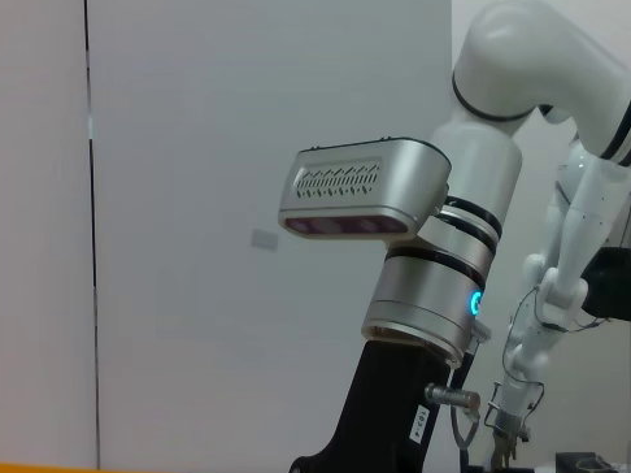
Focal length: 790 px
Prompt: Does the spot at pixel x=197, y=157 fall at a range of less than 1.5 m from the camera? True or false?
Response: True

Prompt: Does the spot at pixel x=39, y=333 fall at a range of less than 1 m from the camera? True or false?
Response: True

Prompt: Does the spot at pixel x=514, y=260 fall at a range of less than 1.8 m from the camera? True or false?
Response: False

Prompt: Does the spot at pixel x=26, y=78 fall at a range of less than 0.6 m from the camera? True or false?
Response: False

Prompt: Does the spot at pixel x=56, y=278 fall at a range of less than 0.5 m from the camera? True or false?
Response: False

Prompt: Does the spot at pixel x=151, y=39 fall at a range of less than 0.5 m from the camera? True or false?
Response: False

